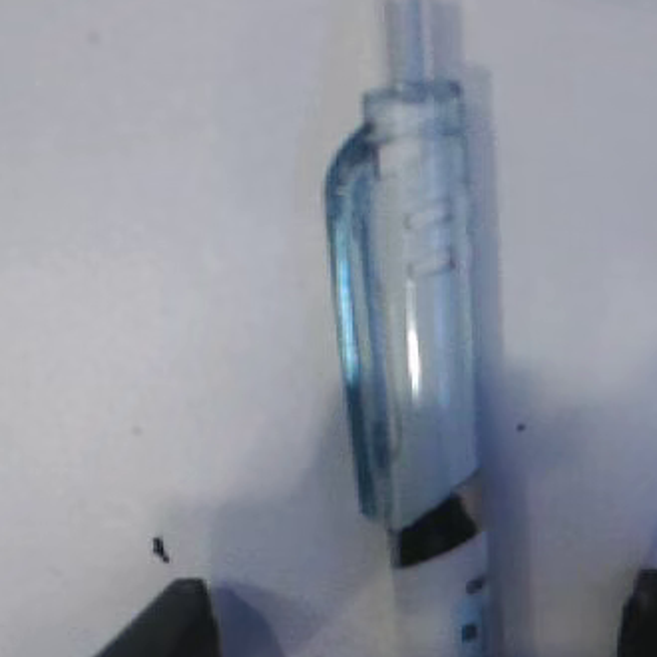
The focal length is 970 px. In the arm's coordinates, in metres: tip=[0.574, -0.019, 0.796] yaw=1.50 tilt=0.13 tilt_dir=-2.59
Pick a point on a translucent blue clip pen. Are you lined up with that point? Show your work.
Translucent blue clip pen: pixel (423, 417)
Going straight down, the gripper lands at: (413, 603)
Error right in the picture ≈ 0.001 m
Error up in the picture ≈ 0.025 m
Picture right, in the arm's axes = (cos(yaw), sin(yaw)) = (cos(1.50), sin(1.50)) = (0.071, 0.997)
Picture up, in the arm's axes = (-sin(yaw), cos(yaw)) = (-0.997, 0.071)
Move = error right * picture right + error up * picture up = 0.001 * (0.071, 0.997) + 0.025 * (-0.997, 0.071) = (-0.025, 0.003) m
Target = tip + move = (0.574, -0.019) + (-0.025, 0.003) = (0.549, -0.016) m
Distance to move = sqrt((-0.025)^2 + 0.003^2) = 0.025 m
Lined up (within 0.02 m)? 0.025 >= 0.02, so no
